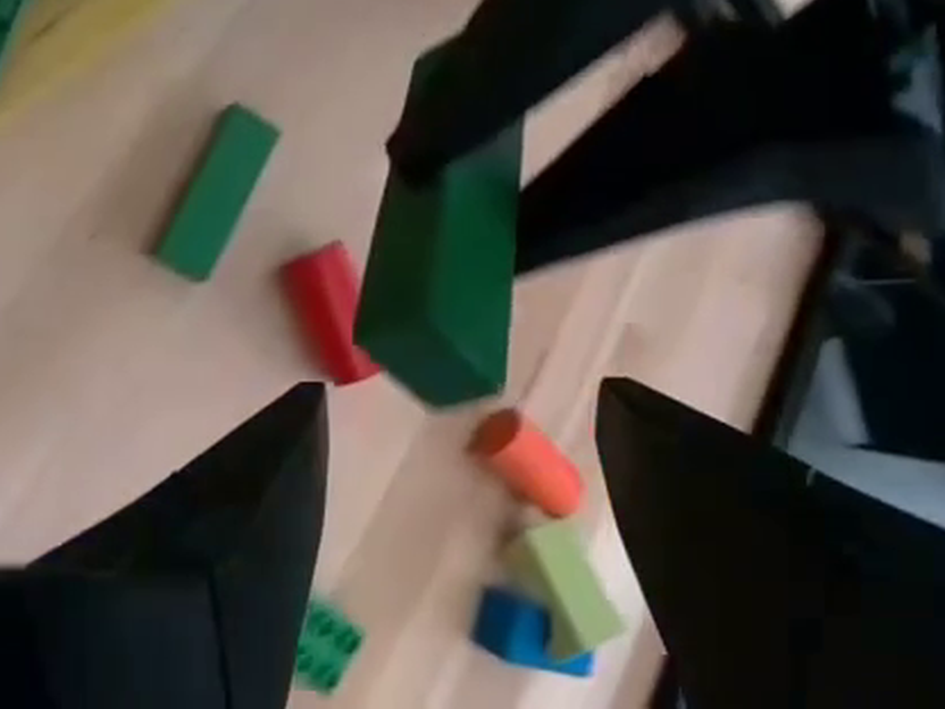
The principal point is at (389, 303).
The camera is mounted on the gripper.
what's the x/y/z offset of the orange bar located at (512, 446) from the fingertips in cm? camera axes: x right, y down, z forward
(5.1, 5.5, 26.0)
